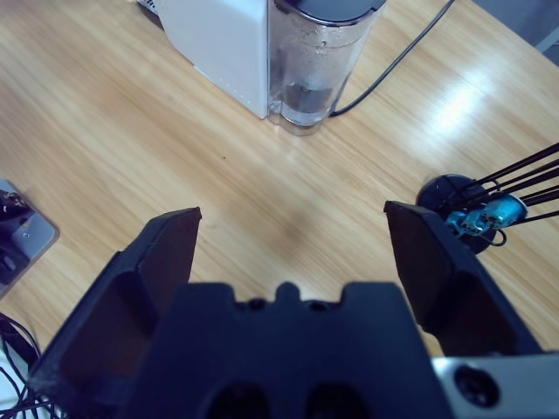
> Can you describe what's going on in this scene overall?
A dark gripper reaches over a light wood-grain tabletop. A white appliance with a clear container stands at the top, and an item with a round black base, a shiny teal part and thin black rods is on the right. A grey object and some dark cables are partly visible along the left edge.
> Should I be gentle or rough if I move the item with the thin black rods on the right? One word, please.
Gentle
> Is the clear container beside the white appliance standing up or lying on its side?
Standing upright
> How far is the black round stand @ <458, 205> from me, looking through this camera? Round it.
32 cm
